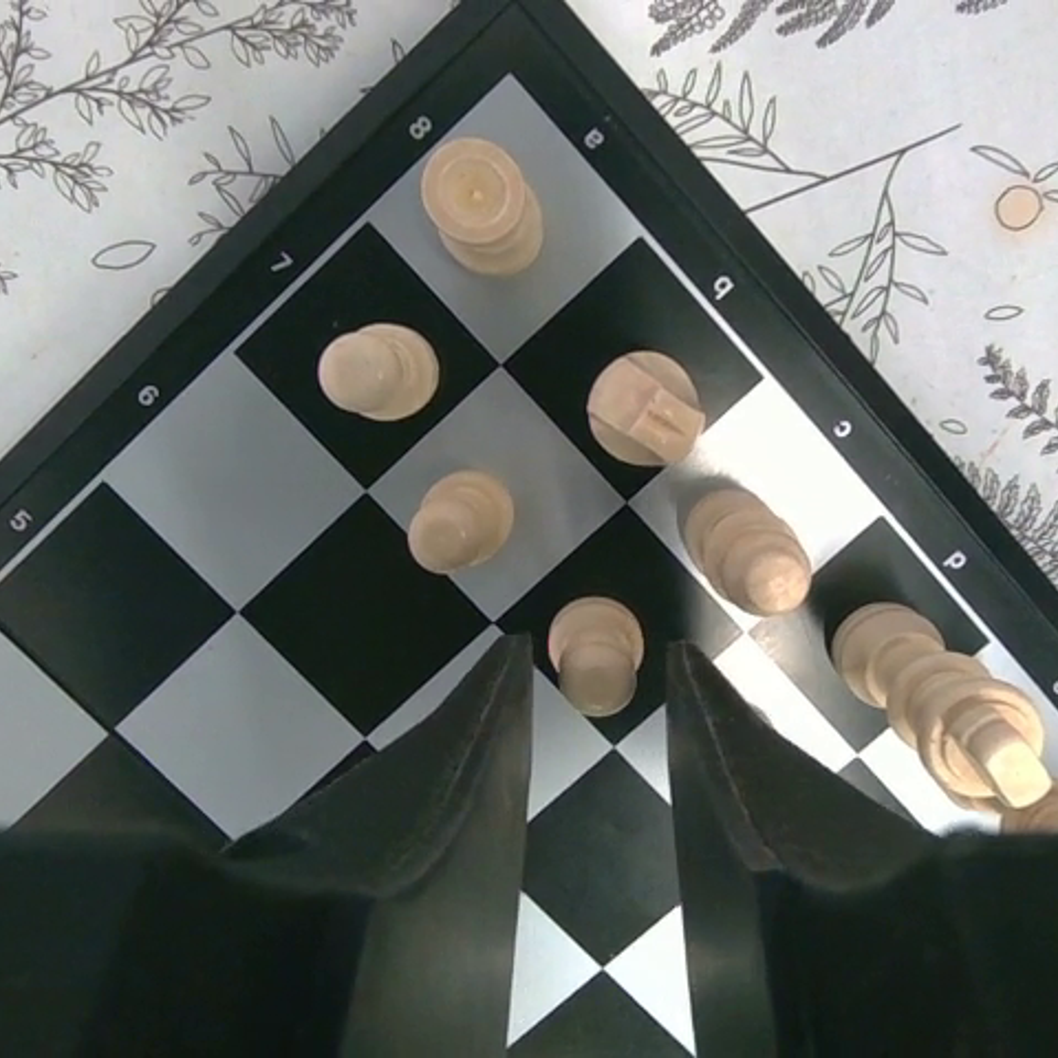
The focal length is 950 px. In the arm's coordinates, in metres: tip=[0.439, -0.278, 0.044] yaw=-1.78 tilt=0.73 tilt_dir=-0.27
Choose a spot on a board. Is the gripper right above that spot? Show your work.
Board: pixel (162, 633)
Spot straight below the gripper: (604, 656)
Error right in the picture ~ -0.076 m
Error up in the picture ~ -0.001 m
Picture right, in the arm's axes = (cos(yaw), sin(yaw)) = (cos(-1.78), sin(-1.78)) = (-0.208, -0.978)
Picture up, in the arm's axes = (-sin(yaw), cos(yaw)) = (0.978, -0.208)
Move = error right * picture right + error up * picture up = -0.076 * (-0.208, -0.978) + (-0.001) * (0.978, -0.208) = (0.015, 0.075) m
Target = tip + move = (0.439, -0.278) + (0.015, 0.075) = (0.454, -0.203) m
Distance to move = sqrt(0.015**2 + 0.075**2) = 0.076 m
Lined up (within 0.02 m)? 0.076 >= 0.02, so no
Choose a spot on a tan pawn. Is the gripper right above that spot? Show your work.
Tan pawn: pixel (479, 197)
Spot straight below the gripper: (604, 656)
Error right in the picture ~ -0.017 m
Error up in the picture ~ 0.067 m
Picture right, in the arm's axes = (cos(yaw), sin(yaw)) = (cos(-1.78), sin(-1.78)) = (-0.208, -0.978)
Picture up, in the arm's axes = (-sin(yaw), cos(yaw)) = (0.978, -0.208)
Move = error right * picture right + error up * picture up = -0.017 * (-0.208, -0.978) + 0.067 * (0.978, -0.208) = (0.069, 0.003) m
Target = tip + move = (0.439, -0.278) + (0.069, 0.003) = (0.508, -0.275) m
Distance to move = sqrt(0.069**2 + 0.003**2) = 0.069 m
Lined up (within 0.02 m)? 0.069 >= 0.02, so no
